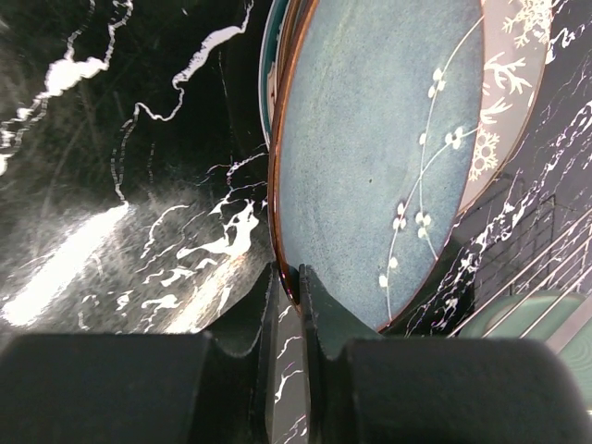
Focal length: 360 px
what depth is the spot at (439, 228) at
217 mm
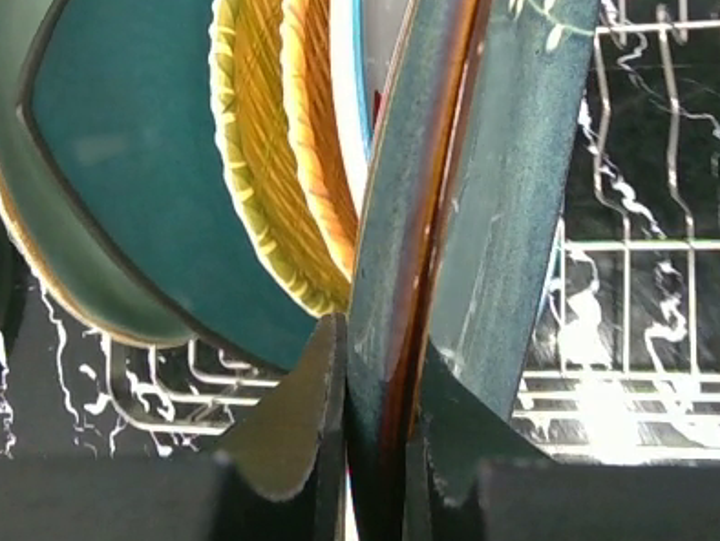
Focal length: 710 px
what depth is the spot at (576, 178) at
373 mm
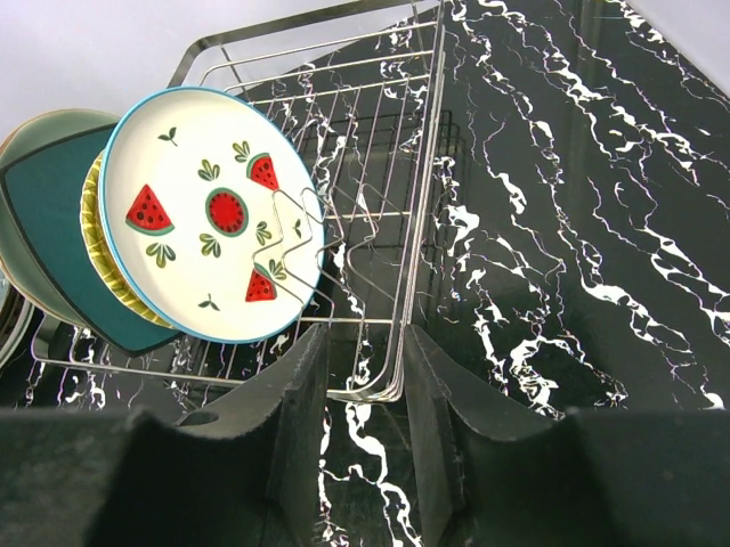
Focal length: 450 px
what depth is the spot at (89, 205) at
321 mm
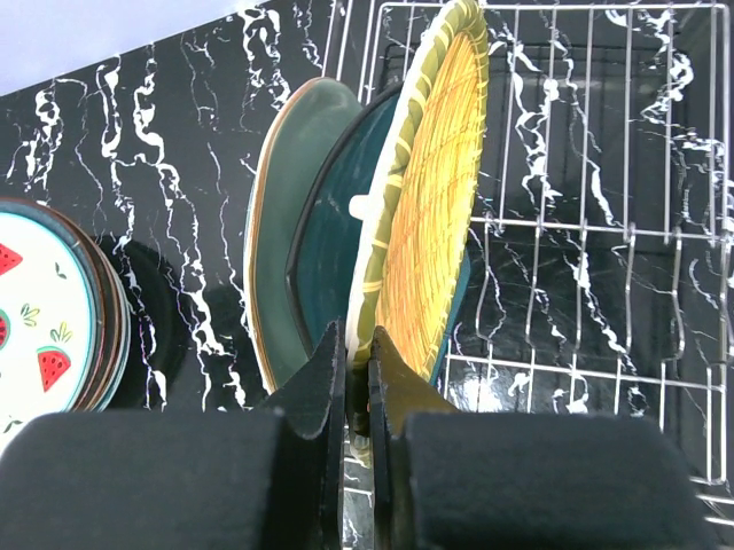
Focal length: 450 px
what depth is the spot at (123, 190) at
431 mm
